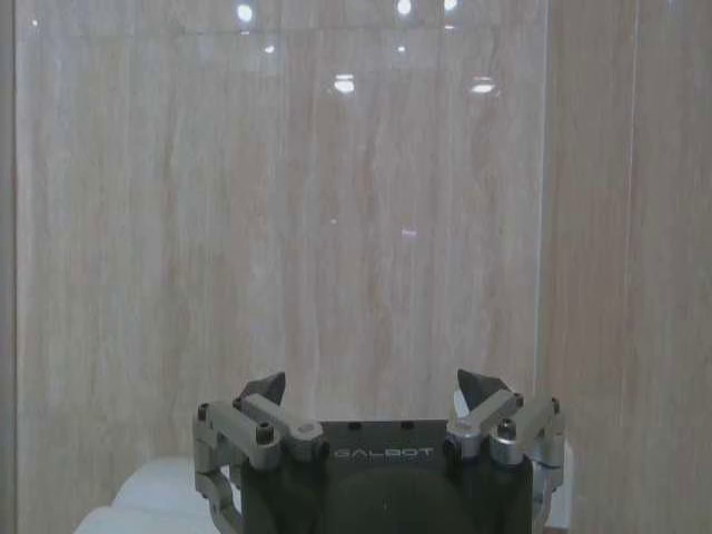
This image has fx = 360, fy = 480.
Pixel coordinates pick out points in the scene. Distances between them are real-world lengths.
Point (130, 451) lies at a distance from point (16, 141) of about 55.3 cm.
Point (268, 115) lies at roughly 69.3 cm from the camera.
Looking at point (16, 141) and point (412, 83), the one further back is point (16, 141).
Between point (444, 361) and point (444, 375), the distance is 2.0 cm.
